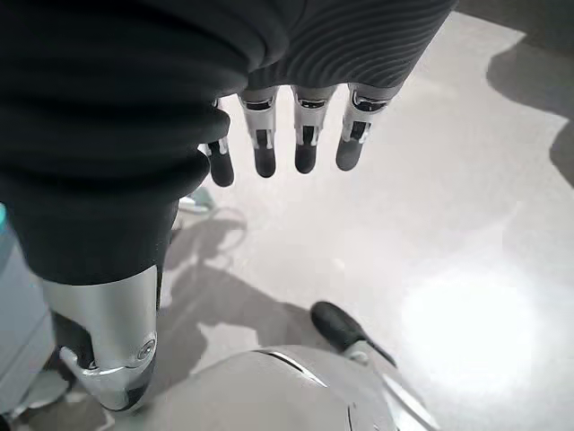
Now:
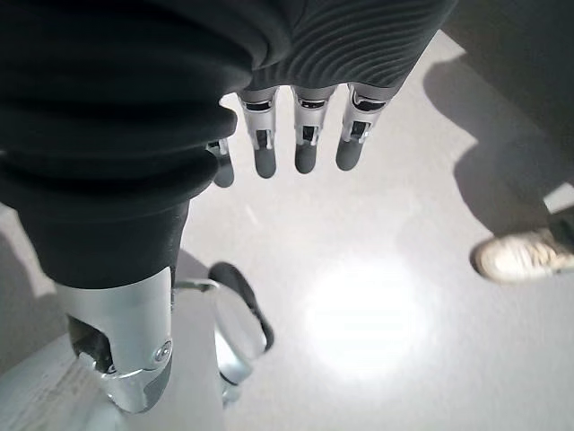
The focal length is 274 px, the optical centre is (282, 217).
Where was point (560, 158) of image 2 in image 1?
out of view
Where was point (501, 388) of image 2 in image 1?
out of view
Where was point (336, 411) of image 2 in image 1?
out of view
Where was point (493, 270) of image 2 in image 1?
out of view
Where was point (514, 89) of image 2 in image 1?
out of view
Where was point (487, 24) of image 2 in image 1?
out of view
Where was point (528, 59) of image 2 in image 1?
out of view
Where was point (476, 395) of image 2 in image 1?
out of view
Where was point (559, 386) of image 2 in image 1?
out of view
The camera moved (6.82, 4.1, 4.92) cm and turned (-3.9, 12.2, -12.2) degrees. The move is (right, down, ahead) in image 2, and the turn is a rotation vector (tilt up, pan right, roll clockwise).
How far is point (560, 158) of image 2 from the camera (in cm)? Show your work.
In image 1: out of view, so can't triangulate
Depth ≈ 66.1 cm
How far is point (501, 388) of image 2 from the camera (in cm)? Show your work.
In image 1: out of view, so can't triangulate
Depth ≈ 56.8 cm
